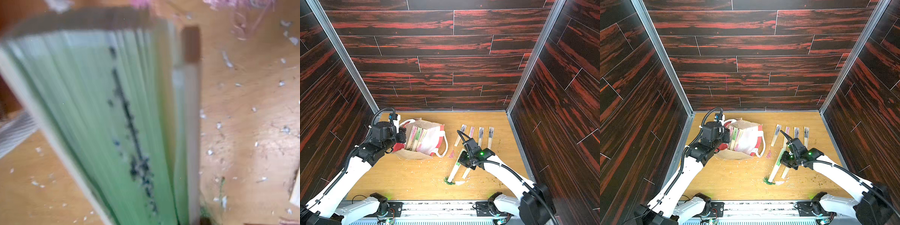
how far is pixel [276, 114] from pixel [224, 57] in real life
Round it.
2 inches.

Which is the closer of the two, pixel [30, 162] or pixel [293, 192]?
Pixel [293, 192].

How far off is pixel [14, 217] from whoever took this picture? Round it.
17 inches.

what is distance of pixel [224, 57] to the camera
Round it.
6 inches.

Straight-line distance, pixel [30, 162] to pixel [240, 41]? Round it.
12 inches.

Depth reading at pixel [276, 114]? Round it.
6 inches.

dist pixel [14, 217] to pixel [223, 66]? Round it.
16 inches.

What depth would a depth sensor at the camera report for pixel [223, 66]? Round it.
6 inches.

